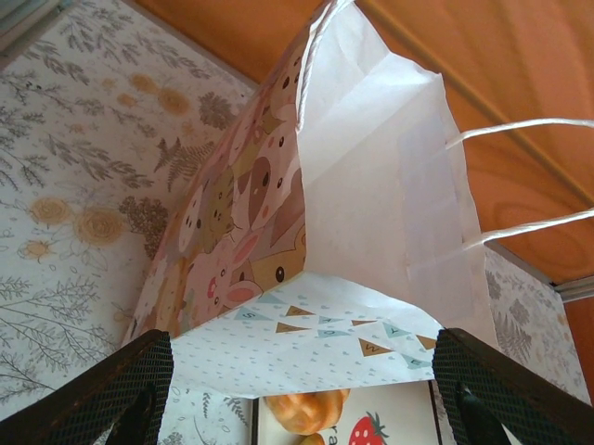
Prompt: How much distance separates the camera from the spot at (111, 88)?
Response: 41.2 centimeters

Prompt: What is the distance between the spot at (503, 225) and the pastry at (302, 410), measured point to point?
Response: 65.2 centimeters

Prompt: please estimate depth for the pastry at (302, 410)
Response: 35.1 centimeters

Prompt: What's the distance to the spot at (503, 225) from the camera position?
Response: 79.1 centimeters

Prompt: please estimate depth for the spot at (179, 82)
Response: 47.3 centimeters

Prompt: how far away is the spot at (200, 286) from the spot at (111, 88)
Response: 33.8 centimeters

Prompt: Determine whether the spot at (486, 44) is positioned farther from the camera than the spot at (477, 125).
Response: No

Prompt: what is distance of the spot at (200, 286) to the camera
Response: 18.3 centimeters

